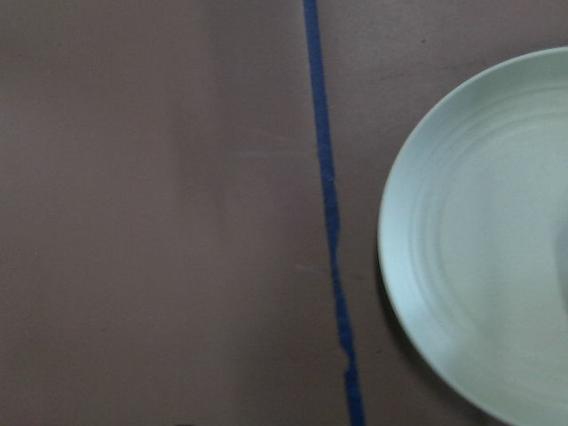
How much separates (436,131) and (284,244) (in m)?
0.13

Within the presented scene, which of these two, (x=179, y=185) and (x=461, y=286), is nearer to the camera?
(x=461, y=286)

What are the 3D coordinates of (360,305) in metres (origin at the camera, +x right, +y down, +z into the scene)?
(0.052, 0.065, 0.282)

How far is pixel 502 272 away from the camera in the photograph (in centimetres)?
25.9

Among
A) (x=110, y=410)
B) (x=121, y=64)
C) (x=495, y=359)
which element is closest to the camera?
(x=495, y=359)

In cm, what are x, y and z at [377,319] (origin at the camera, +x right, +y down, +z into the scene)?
(6.3, 7.3, 27.9)

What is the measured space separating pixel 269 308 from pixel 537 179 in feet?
0.65

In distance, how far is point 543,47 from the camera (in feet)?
0.89

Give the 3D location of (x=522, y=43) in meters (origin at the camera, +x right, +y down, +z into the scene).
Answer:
(0.159, -0.113, 0.275)

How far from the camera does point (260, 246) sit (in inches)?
11.87

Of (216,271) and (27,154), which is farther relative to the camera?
(27,154)

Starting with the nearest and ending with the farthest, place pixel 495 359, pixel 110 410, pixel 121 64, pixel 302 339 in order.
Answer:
pixel 495 359, pixel 302 339, pixel 110 410, pixel 121 64

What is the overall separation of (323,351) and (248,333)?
5.6 cm

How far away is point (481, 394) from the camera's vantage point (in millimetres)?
239

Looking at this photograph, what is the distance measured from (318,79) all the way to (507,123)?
0.430 ft

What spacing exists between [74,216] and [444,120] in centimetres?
29.0

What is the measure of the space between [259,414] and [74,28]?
34.8 centimetres

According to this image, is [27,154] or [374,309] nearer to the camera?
[374,309]

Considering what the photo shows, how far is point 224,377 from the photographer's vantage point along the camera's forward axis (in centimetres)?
29.9

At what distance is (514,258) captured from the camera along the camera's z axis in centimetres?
25.8

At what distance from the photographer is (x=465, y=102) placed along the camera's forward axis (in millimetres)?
255

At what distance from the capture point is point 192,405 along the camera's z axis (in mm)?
303

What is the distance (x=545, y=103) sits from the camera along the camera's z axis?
0.844 feet
